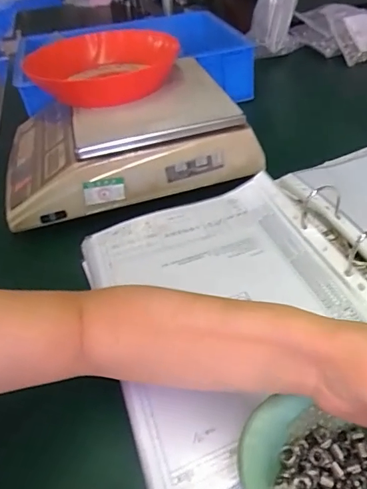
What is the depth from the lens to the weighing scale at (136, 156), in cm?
66.3
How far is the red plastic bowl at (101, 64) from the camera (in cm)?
63.1
